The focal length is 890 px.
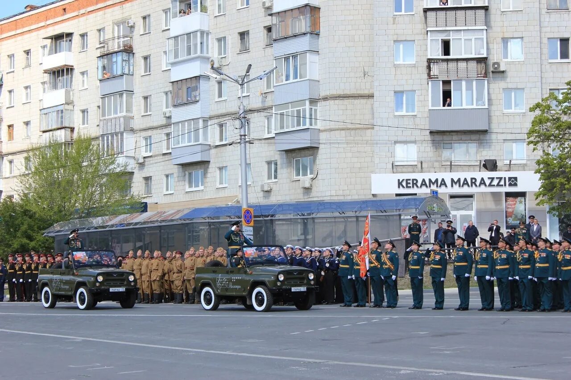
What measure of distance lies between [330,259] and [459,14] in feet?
79.5

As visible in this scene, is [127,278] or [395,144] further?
[395,144]

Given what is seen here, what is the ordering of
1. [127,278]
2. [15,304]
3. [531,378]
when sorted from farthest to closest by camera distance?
[15,304] → [127,278] → [531,378]

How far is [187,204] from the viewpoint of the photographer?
5566 centimetres

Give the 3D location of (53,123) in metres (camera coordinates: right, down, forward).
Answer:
(-17.15, -4.94, 65.50)

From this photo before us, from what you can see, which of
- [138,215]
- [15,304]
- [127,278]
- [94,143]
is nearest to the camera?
[127,278]

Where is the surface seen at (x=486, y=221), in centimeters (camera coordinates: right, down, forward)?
(1053, 166, 4638)

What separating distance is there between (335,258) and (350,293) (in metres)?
2.07

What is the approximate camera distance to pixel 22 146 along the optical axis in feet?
228

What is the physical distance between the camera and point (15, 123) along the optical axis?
70250 millimetres

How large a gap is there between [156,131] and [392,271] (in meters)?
37.3

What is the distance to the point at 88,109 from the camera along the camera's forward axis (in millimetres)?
63875

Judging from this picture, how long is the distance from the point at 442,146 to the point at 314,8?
10507 mm

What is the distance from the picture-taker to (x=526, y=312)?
2102cm

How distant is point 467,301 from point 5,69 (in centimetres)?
5772

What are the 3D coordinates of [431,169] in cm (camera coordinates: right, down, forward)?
(775, -109, 4716)

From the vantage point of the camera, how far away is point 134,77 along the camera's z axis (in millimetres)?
60312

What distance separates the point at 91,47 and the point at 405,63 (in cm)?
2597

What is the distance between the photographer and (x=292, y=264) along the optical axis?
83.5ft

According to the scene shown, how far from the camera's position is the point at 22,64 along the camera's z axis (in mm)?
69938

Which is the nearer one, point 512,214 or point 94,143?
point 512,214

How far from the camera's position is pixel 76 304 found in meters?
30.6
